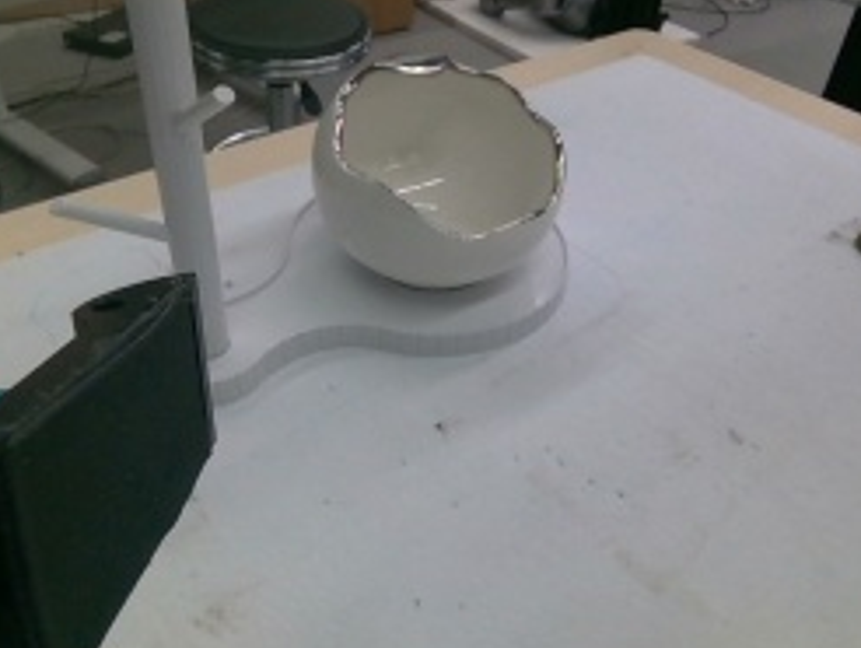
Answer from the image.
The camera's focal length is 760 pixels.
what is distance of the bowl to the camera
(Unit: millimeters) Number only. -> 453
Quick check: width of the bowl (millimeters)? Number only. -> 130
